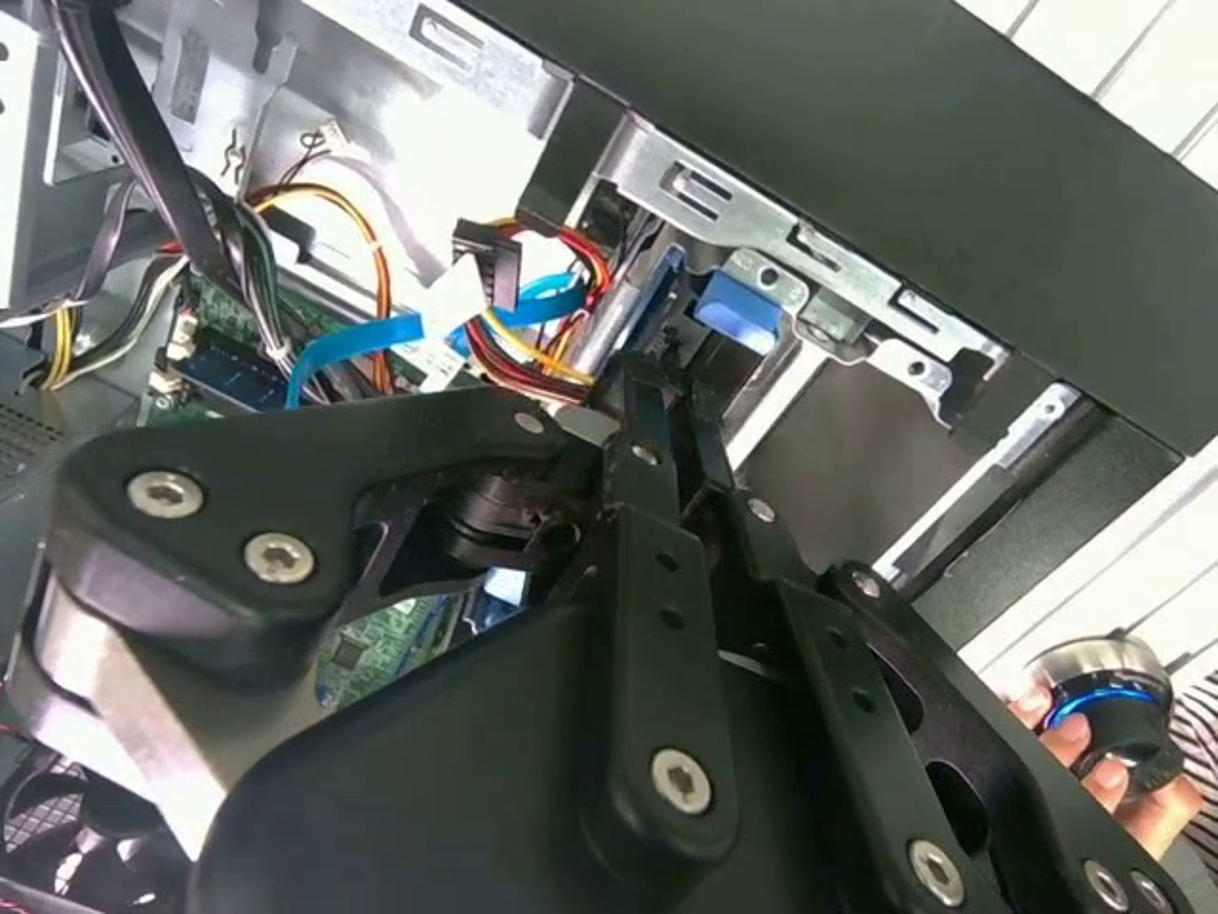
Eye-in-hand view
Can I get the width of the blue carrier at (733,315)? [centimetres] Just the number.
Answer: 1
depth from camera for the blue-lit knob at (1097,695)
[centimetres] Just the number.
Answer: 37
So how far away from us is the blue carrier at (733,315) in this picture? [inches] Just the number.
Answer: 6
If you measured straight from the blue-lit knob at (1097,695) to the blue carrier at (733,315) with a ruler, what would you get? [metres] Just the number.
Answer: 0.35
